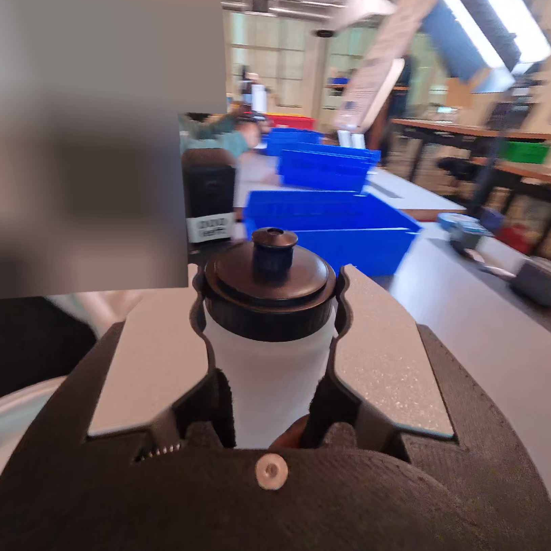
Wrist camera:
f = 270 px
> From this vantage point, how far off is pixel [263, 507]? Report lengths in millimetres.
About 44 mm.
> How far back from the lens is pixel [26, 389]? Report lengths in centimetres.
18.4 cm or so.
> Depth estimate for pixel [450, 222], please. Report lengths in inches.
I'd say 28.8 in.
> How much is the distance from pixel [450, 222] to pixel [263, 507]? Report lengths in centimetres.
They're about 84.6 cm apart.
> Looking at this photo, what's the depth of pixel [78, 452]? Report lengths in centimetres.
Maybe 5.4 cm.
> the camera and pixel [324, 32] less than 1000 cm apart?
yes
